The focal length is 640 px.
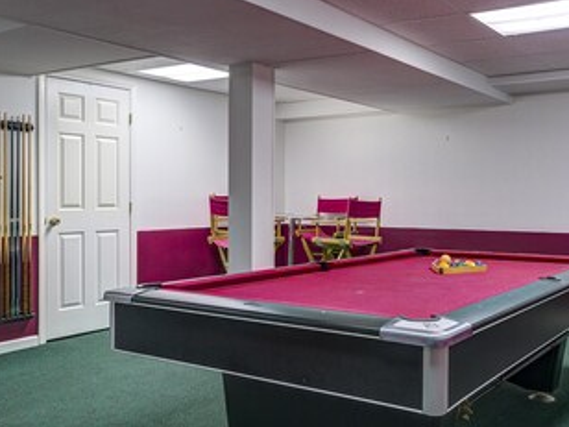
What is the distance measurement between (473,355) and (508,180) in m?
4.46

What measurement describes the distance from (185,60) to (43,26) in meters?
0.99

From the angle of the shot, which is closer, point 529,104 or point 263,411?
point 263,411

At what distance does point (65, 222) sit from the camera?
5.75 metres

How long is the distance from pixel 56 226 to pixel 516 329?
14.2 feet

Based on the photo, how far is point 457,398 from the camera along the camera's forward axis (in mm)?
1908

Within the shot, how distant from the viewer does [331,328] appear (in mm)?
2045

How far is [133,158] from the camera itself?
20.6ft

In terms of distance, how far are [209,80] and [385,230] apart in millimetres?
2439

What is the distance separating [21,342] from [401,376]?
431cm

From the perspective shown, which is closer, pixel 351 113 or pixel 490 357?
pixel 490 357

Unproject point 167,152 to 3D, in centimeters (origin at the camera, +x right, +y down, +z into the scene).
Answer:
(-115, -61, 661)

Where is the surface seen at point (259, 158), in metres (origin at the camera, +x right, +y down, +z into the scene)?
(-0.16, -0.39, 4.52)

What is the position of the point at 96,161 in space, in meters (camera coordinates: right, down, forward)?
(-1.64, -0.46, 5.97)

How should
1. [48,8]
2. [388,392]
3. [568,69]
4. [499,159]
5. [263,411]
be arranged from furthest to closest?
1. [499,159]
2. [568,69]
3. [48,8]
4. [263,411]
5. [388,392]

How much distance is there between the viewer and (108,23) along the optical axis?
3.62m

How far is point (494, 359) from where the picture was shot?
7.19 ft

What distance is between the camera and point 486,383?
7.08 feet

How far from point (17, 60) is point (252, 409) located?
3352 millimetres

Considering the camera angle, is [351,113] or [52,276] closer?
[52,276]

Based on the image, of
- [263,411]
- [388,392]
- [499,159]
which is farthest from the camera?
[499,159]

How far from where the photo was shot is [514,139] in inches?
239

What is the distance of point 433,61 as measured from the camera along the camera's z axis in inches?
189
